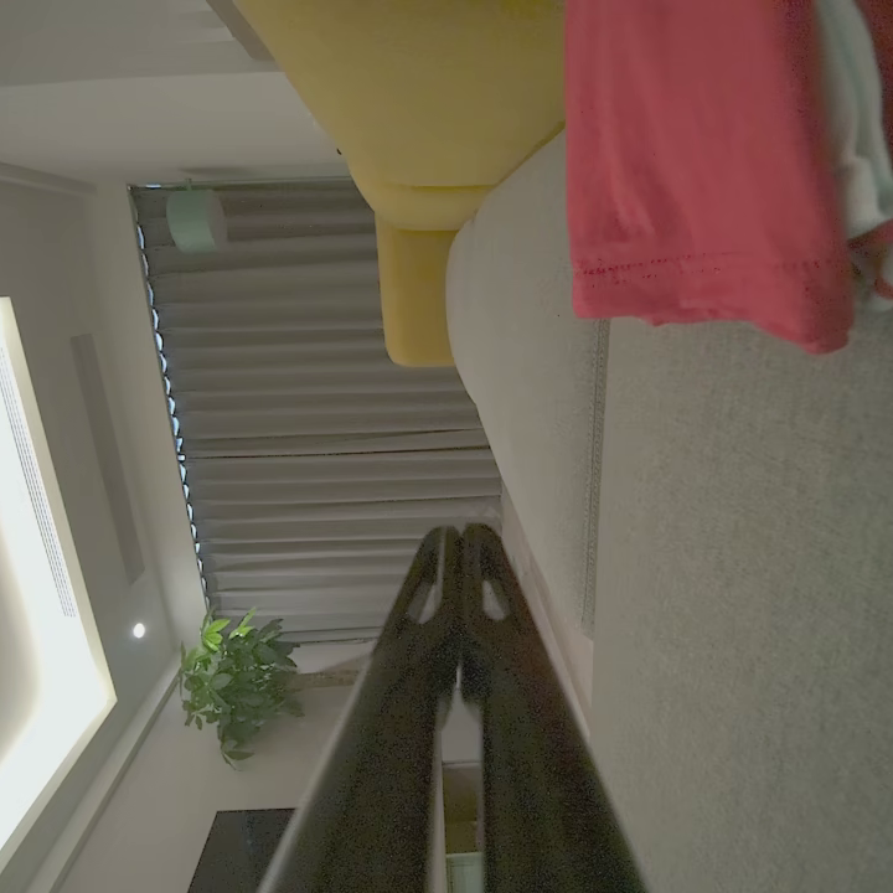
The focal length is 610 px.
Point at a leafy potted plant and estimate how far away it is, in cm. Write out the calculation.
Position in the image: (236, 674)
Endpoints: (232, 629), (247, 757)
Apparent span = sqrt((247 - 232)^2 + (757 - 629)^2) = 129 px
Physical span: about 70.0 cm
Depth = focal length * physical span / apparent span = 610 * 70.0 / 129 = 331.0 cm
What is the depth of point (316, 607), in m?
4.199
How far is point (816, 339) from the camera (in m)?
0.133
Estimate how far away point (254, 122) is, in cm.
201.9
